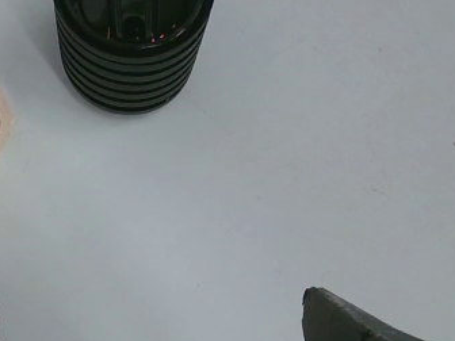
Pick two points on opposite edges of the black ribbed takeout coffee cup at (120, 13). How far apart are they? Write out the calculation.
Real size ≈ 8.3 cm
Edge pixels: (56, 13), (209, 13)
Size in pixels = 209 - 56 = 153 px
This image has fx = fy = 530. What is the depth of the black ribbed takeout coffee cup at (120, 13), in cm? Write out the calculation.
Depth = focal length × real size / size in pixels = 530 × 8.3 / 153 = 28.8 cm
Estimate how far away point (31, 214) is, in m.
0.345
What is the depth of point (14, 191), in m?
0.348
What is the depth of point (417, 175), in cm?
36.1
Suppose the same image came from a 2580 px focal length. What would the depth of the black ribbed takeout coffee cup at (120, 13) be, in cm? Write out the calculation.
Depth = focal length × real size / size in pixels = 2580 × 8.3 / 153 = 140.0 cm
